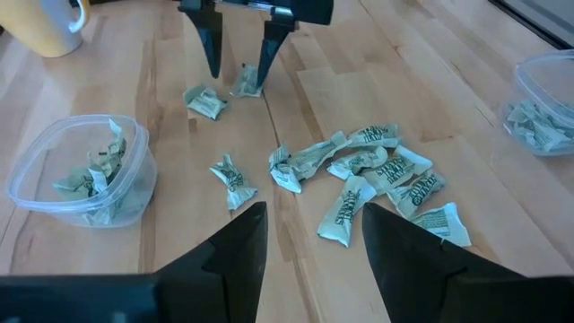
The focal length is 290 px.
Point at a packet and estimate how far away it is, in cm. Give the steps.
Location: (357, 193)
Opposite edges: (332, 239), (363, 178)
Apparent size = √((363 - 332)² + (239 - 178)²) = 68 px
True size ≈ 5.6 cm
Distance from the camera = focal length · true size / apparent size = 290 · 5.6 / 68 = 23.9 cm
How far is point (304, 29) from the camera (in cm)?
40.5
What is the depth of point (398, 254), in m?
0.078
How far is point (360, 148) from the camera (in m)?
0.263
